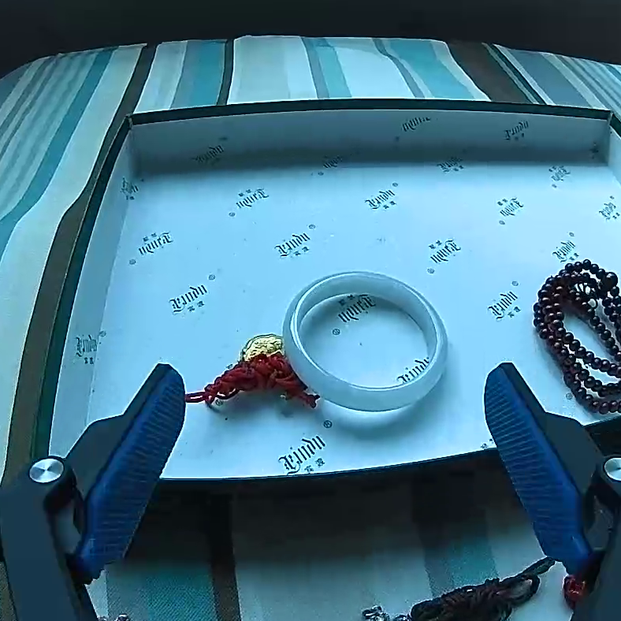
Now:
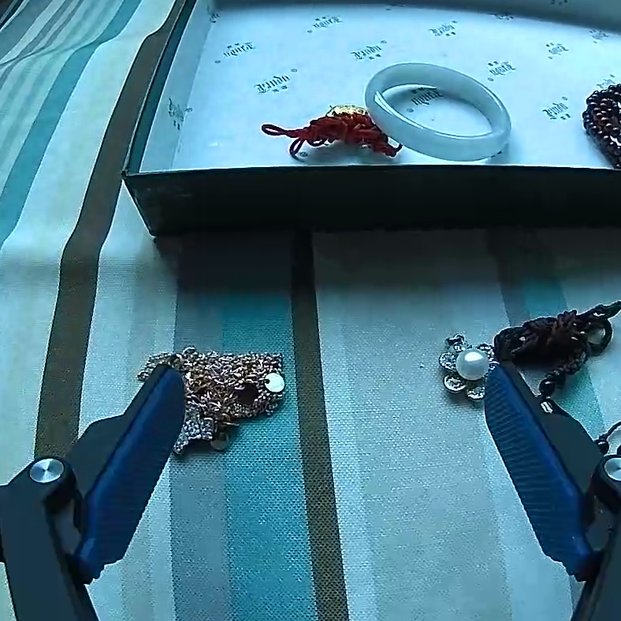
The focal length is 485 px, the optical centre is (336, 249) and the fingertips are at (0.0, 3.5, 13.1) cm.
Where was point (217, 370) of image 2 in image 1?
out of view
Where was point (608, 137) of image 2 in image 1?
[560, 344]
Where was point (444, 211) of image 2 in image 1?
[363, 486]
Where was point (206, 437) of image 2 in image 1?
out of view
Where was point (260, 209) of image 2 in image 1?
[171, 494]
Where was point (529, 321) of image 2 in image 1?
[447, 593]
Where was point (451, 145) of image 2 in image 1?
[374, 397]
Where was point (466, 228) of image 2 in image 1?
[392, 489]
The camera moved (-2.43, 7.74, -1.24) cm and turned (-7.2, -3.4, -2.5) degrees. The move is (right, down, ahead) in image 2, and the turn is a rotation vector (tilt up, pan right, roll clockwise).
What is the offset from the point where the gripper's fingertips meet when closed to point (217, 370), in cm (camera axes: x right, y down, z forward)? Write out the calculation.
Match in image 1: out of view, so can't triangulate
Depth ≈ 14.6 cm
Right of the camera ≈ -3.7 cm
Down from the camera ≈ 3.8 cm
From the fingertips = (right, down, depth) - fingertips = (-3.7, 3.8, 14.6) - (0.0, 3.5, 13.1) = (-3.7, 0.3, 1.5) cm
Is that point where the fingertips would close? maybe
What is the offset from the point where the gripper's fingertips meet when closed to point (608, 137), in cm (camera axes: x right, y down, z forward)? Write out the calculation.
Match in image 1: (560, 344)
Lens distortion: too large to triangulate
Depth ≈ 20.8 cm
Right of the camera ≈ 13.5 cm
Down from the camera ≈ -5.5 cm
From the fingertips = (right, down, depth) - fingertips = (13.5, -5.5, 20.8) - (0.0, 3.5, 13.1) = (13.5, -9.0, 7.7) cm
Is that point where the fingertips would close? no
